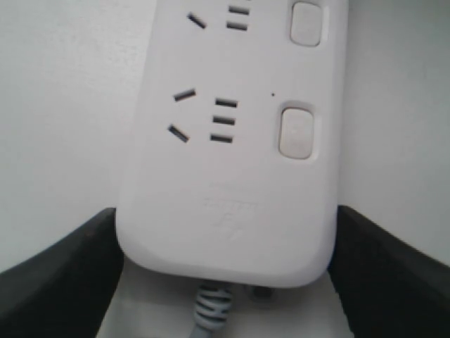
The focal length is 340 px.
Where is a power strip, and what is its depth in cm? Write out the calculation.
Pixel: (228, 198)
Endpoints: (133, 133), (338, 145)
Size in pixels = √((338 - 133)² + (145 - 133)²) = 205 px
True size ≈ 6.6 cm
Depth = focal length × true size / size in pixels = 340 × 6.6 / 205 = 10.9 cm
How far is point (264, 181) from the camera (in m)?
0.11
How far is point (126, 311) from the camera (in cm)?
12.4
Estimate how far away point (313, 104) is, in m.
0.12
